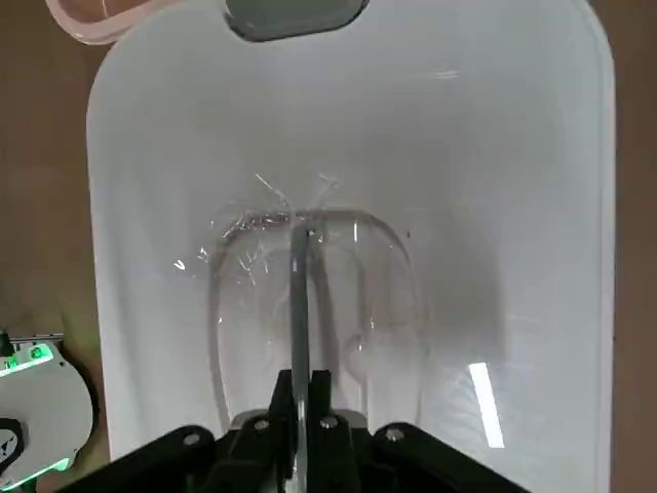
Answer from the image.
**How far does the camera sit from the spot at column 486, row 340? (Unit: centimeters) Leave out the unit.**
16.7

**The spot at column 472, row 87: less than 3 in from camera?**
No.

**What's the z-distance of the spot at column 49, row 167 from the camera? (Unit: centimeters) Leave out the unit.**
52.9

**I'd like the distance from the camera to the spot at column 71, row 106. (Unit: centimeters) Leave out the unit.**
50.1

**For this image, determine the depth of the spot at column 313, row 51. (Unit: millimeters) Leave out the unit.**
173

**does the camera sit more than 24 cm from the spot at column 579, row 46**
No.

